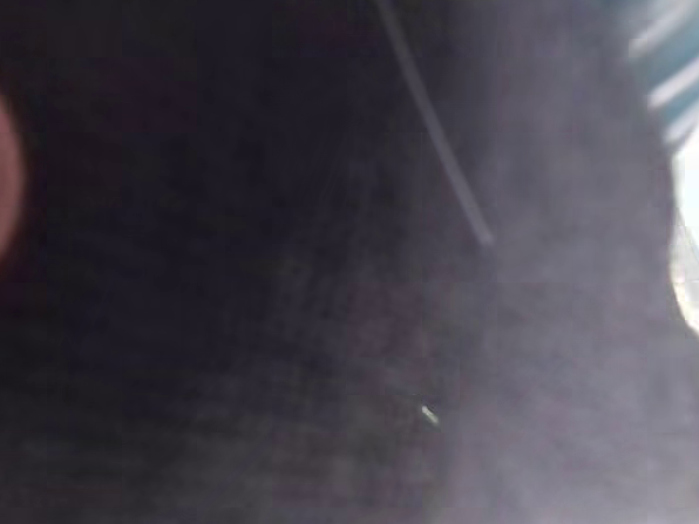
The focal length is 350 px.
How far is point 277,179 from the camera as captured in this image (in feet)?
0.244

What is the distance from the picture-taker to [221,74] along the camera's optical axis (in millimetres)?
67

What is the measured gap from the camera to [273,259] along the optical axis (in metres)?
0.069

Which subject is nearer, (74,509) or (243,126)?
(74,509)

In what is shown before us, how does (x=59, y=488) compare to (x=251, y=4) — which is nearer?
(x=59, y=488)

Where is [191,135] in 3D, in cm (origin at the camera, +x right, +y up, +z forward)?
(-2.8, 2.2, 6.5)

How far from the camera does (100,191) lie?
0.193 feet

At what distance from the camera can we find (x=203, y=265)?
0.063 m

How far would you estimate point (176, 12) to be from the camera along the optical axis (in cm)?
6.5

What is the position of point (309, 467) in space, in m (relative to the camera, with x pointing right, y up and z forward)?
(-0.007, -0.036, 0.061)

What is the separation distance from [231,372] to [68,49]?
5.8cm

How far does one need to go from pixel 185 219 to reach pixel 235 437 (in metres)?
0.038

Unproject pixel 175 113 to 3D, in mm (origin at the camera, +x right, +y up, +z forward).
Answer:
(-30, 26, 64)

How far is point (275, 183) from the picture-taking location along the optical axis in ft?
0.239

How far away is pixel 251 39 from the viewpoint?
70mm

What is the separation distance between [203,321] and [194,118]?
0.118 ft

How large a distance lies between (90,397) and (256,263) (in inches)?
1.28

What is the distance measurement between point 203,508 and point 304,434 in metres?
0.018

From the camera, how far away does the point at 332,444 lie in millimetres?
65
